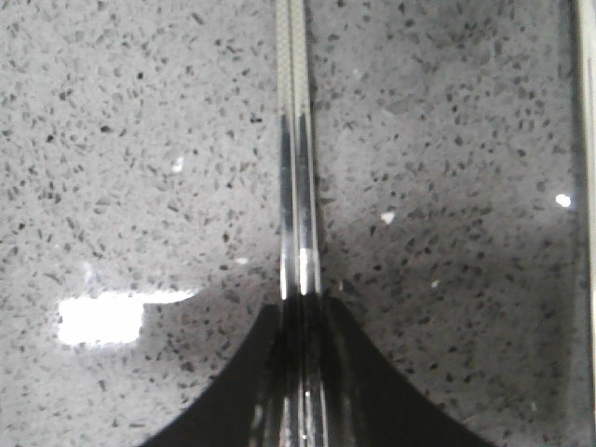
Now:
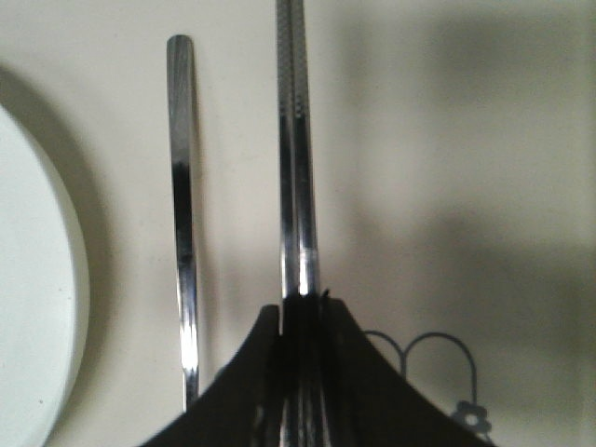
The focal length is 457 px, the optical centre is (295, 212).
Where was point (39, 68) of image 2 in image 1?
out of view
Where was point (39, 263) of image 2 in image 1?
out of view
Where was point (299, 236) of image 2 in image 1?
moved
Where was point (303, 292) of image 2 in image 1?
moved
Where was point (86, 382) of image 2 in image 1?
out of view
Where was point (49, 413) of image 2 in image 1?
out of view
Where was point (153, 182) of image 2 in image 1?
out of view
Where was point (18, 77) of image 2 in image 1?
out of view
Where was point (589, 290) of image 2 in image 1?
out of view
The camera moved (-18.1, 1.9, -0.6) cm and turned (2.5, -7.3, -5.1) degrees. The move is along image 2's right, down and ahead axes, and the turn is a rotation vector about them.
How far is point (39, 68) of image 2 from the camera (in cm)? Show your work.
In image 1: out of view, so can't triangulate
Depth ~ 17.8 cm
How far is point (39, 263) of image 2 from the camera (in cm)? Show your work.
In image 1: out of view, so can't triangulate
Depth ~ 17.4 cm
